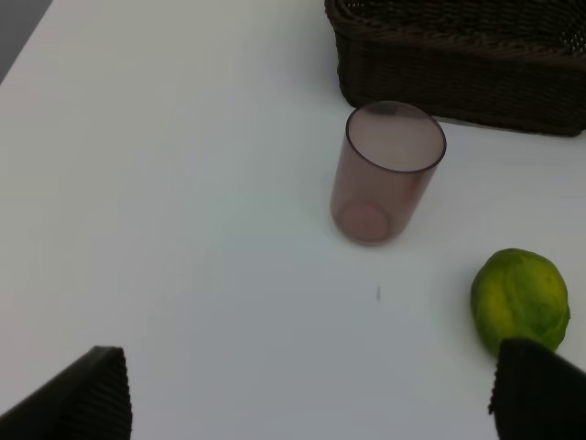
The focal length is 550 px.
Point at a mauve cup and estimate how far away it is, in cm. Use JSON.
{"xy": [394, 148], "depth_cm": 40.5}
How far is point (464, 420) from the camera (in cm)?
36.1
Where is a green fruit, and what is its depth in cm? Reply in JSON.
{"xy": [519, 292], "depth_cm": 36.2}
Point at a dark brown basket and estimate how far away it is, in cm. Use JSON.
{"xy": [497, 63], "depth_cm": 45.8}
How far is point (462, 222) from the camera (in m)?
0.460
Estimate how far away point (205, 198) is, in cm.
44.6
